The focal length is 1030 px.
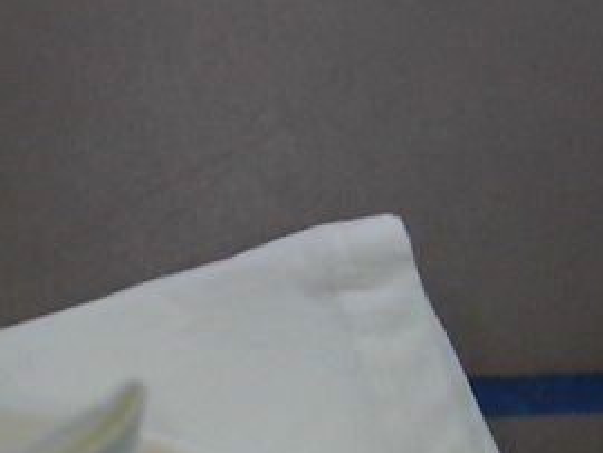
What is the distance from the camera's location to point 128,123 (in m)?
0.259

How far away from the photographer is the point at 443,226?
26.7 cm

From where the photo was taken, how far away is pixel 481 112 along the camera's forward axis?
294 millimetres

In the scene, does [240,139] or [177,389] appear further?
[240,139]

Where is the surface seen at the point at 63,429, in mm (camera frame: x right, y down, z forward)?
(-46, 40, 197)

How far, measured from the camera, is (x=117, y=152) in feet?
0.830

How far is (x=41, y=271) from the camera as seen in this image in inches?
9.03

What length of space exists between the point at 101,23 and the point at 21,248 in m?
0.075

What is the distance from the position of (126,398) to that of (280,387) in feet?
0.120

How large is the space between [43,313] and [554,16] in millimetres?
185

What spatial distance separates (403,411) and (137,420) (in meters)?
0.061

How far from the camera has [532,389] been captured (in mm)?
248

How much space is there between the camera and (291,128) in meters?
0.272

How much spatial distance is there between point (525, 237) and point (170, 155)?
93 mm

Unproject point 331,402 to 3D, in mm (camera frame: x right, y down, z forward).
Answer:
(6, 38, 227)

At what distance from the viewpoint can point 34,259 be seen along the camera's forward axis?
23.1 cm

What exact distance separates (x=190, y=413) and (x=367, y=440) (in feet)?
0.126

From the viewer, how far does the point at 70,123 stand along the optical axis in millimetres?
254

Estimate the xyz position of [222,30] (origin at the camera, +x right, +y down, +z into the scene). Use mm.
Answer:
(-22, -54, 285)
